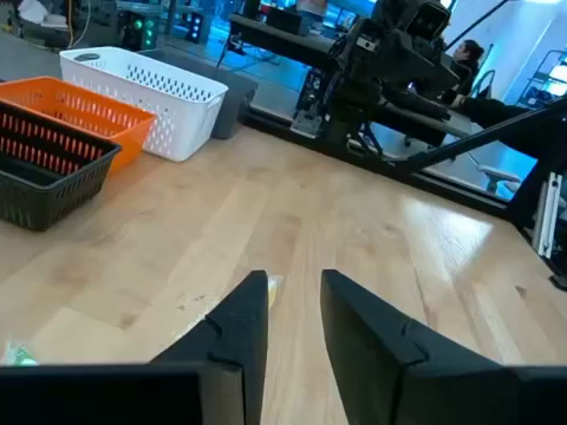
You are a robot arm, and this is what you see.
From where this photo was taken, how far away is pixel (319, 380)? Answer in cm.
It's about 26.9 centimeters away.
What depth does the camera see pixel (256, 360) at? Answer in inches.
I'd estimate 2.9 inches.
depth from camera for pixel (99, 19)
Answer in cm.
About 428.5 centimeters from the camera.
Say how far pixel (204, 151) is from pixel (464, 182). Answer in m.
0.506 meters
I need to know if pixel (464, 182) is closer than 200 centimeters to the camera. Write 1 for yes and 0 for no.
1
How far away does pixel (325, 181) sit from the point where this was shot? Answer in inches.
Approximately 23.8 inches.
